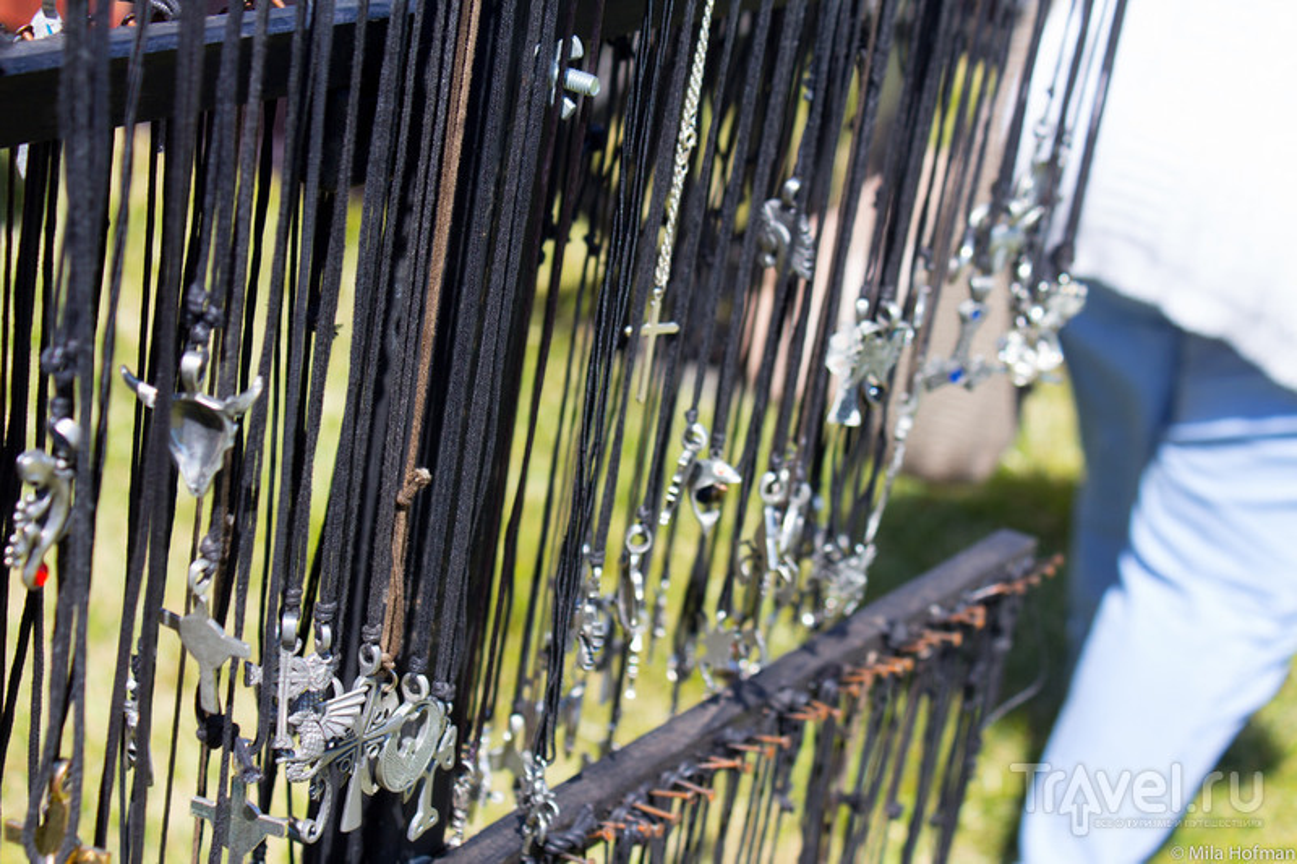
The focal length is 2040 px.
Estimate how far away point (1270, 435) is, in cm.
92.3
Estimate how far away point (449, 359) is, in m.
0.580
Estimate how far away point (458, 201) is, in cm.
57.1
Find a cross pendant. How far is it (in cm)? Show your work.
Location: (650, 341)
Edge pixels: (641, 402), (660, 294)
Apparent span = √((660 − 641)² + (402 − 294)²) = 110 px
Actual span ≈ 3.4 cm
Distance = focal length × actual span / apparent span = 2040 × 3.4 / 110 = 63.1 cm
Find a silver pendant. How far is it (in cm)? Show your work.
Location: (633, 598)
Edge pixels: (629, 697), (636, 522)
Apparent span = √((636 − 629)² + (697 − 522)²) = 175 px
Actual span ≈ 5.6 cm
Distance = focal length × actual span / apparent span = 2040 × 5.6 / 175 = 65.3 cm
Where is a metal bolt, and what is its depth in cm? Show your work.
Location: (571, 78)
Edge pixels: (571, 115), (573, 36)
Apparent span = √((573 − 571)² + (115 − 36)²) = 79 px
Actual span ≈ 2.2 cm
Distance = focal length × actual span / apparent span = 2040 × 2.2 / 79 = 56.8 cm
